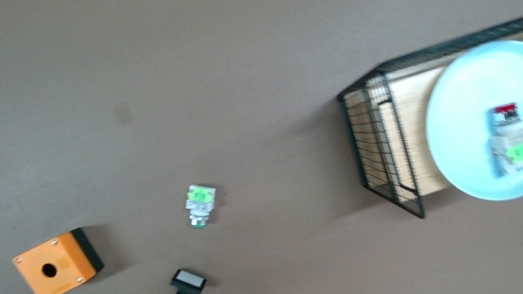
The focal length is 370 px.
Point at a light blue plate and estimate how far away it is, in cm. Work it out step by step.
Position in the image: (497, 74)
Edge pixels: (502, 42), (502, 199)
Apparent size = 199 - 42 = 157 px
Actual size: about 18.5 cm
Depth = focal length * actual size / apparent size = 370 * 18.5 / 157 = 43.6 cm
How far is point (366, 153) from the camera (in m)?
0.540
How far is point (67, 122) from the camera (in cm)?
55.4
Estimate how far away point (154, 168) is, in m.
0.575
